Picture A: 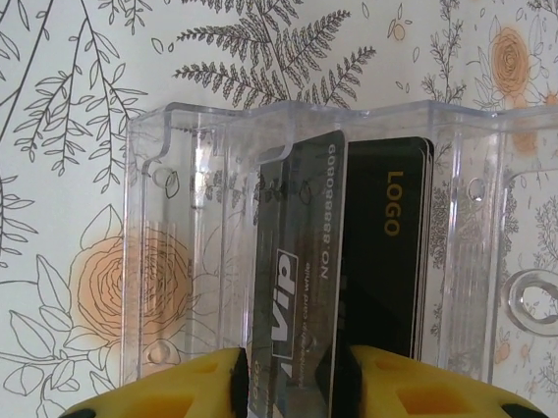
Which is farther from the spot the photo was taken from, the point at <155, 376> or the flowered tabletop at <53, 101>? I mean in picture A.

the flowered tabletop at <53, 101>

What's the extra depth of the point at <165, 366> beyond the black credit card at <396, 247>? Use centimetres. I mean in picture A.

4.1 centimetres

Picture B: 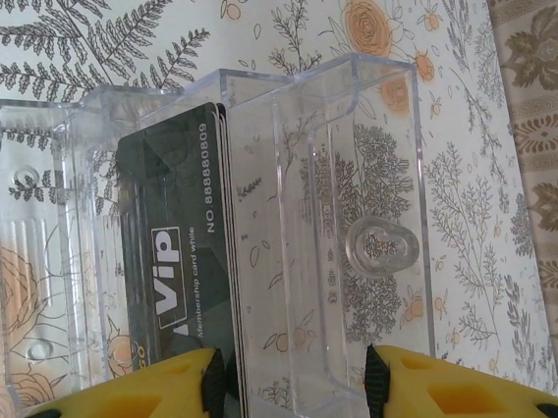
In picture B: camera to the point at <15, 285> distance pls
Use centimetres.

13.4 centimetres

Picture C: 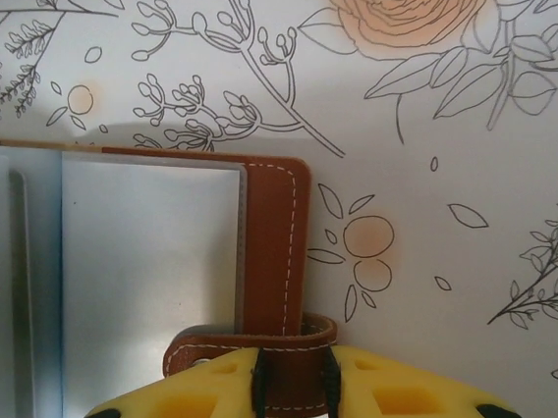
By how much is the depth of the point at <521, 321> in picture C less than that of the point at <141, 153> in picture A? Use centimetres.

4.0 centimetres

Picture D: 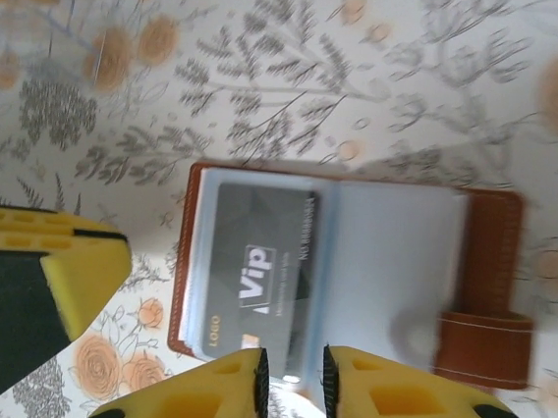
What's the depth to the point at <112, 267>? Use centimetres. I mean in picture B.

15.0 centimetres

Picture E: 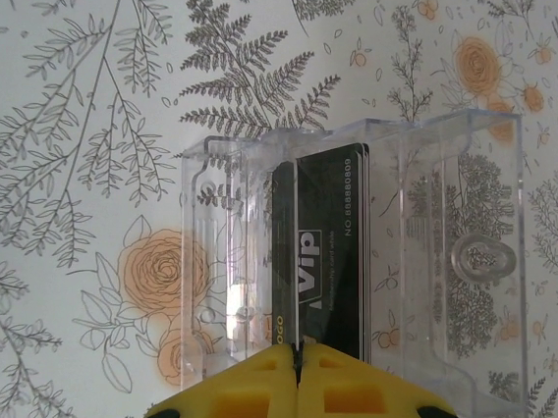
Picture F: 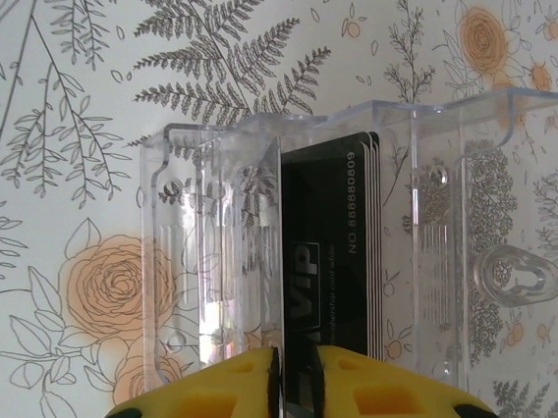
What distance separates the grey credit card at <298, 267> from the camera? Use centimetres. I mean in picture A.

8.6 centimetres

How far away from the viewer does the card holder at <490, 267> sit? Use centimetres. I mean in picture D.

14.3 centimetres

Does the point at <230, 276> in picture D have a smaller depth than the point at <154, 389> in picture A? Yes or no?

no

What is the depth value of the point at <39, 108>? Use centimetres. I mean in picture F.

13.8 centimetres

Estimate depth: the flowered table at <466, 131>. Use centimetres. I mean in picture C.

9.0 centimetres

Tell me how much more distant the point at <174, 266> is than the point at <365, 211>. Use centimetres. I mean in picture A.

3.8 centimetres

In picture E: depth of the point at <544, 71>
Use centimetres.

27.9 centimetres

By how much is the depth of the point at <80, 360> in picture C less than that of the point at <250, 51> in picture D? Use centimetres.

9.4 centimetres

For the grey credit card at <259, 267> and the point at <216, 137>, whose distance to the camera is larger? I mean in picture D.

the point at <216, 137>

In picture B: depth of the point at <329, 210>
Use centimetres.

21.2 centimetres

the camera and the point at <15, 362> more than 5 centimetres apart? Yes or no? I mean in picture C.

yes

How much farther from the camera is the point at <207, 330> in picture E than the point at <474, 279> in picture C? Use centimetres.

9.3 centimetres

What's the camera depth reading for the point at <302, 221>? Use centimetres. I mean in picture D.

16.9 centimetres

